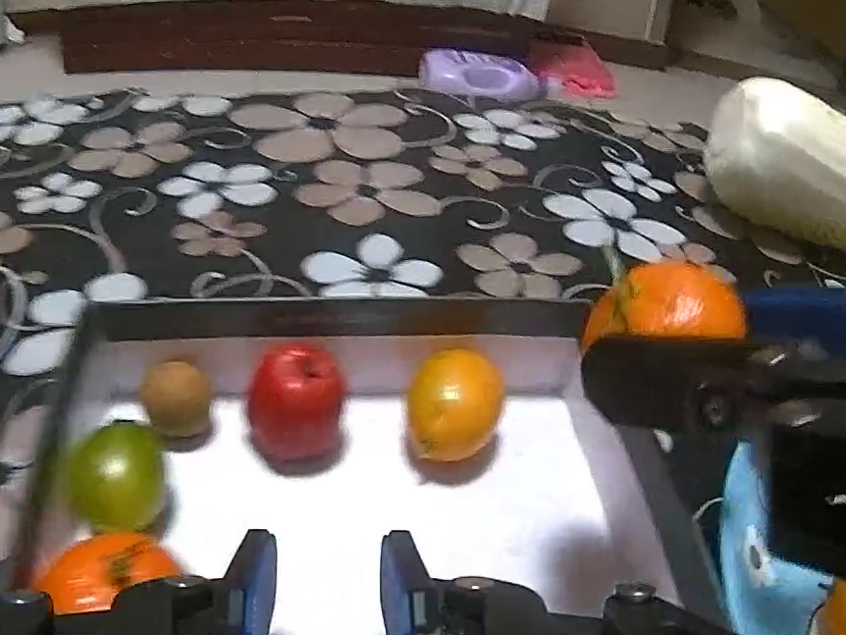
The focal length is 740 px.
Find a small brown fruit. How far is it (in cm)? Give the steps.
Pixel: (175, 393)
Opposite edges: (175, 360), (175, 438)
Apparent size = 438 - 360 = 78 px
True size ≈ 2.6 cm
Distance from the camera = focal length × true size / apparent size = 740 × 2.6 / 78 = 24.7 cm
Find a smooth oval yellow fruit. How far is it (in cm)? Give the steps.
Pixel: (458, 393)
Opposite edges: (455, 348), (455, 460)
Apparent size = 460 - 348 = 112 px
True size ≈ 3.6 cm
Distance from the camera = focal length × true size / apparent size = 740 × 3.6 / 112 = 23.8 cm
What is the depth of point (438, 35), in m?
1.582
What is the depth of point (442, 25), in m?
1.561
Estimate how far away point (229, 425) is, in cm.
24.9
